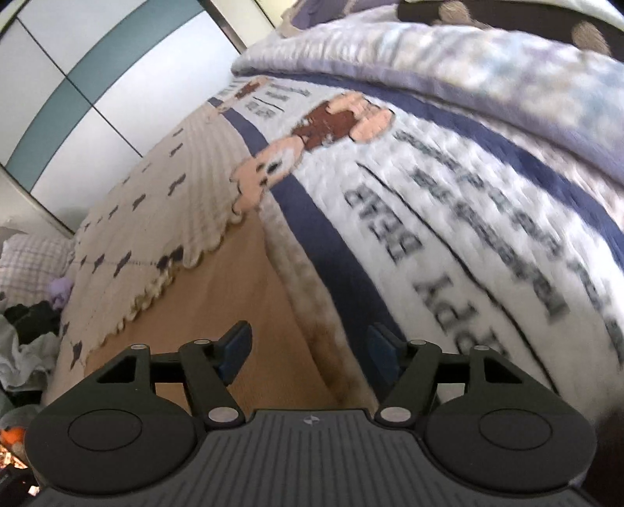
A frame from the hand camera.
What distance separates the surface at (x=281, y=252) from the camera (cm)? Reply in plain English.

Roughly 24.0 cm.

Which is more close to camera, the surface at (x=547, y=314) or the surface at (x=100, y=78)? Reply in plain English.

Should be the surface at (x=547, y=314).

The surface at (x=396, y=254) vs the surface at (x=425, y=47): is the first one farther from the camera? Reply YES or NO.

NO

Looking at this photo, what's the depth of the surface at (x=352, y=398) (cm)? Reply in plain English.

The surface at (x=352, y=398) sits about 14.0 cm away.

